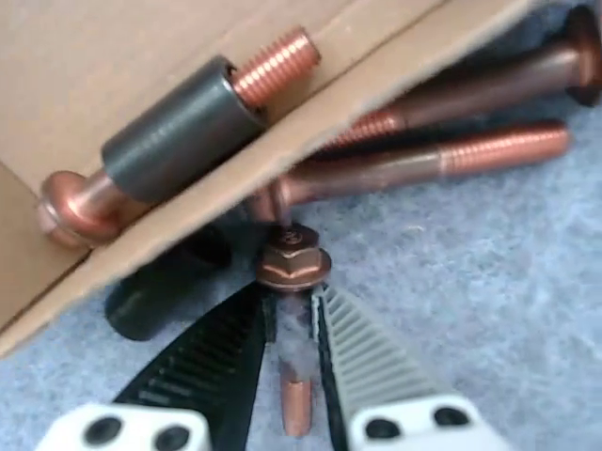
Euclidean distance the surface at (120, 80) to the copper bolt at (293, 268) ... 6 cm
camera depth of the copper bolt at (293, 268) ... 11 cm
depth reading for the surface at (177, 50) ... 10 cm
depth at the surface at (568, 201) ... 11 cm
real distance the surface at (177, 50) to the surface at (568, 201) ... 10 cm
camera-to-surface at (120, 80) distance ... 10 cm
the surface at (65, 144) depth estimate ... 11 cm
